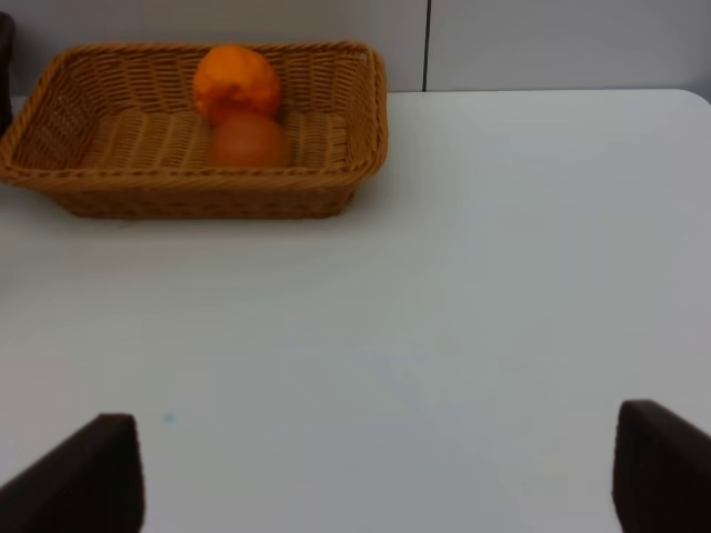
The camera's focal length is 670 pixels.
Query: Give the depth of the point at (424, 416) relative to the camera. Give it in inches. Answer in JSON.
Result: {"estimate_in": 16.7}
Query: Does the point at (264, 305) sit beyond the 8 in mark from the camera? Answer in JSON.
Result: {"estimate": true}
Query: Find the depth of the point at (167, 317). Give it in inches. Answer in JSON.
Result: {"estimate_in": 19.1}
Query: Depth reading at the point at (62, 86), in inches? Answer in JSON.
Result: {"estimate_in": 23.5}
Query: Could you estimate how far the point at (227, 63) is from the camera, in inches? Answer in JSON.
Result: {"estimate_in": 22.3}
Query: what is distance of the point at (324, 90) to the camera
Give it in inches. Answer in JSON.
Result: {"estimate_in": 25.0}
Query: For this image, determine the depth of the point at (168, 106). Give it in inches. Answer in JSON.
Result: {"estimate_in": 25.4}
